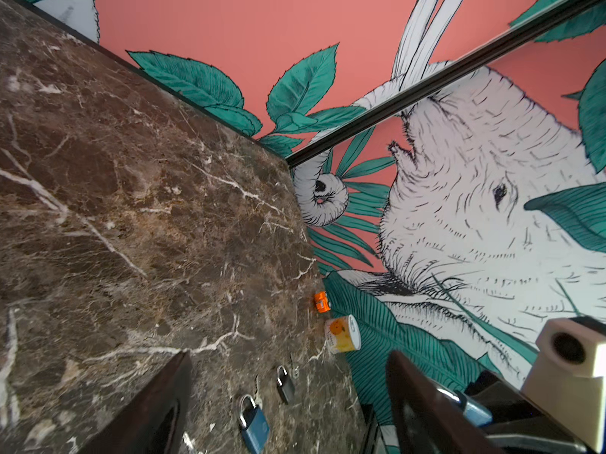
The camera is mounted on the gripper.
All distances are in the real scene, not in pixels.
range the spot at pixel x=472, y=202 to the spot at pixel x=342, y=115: 40.3 cm
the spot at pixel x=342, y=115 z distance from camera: 73.5 cm
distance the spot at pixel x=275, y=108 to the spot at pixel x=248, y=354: 50.1 cm
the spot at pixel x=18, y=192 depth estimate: 19.5 cm
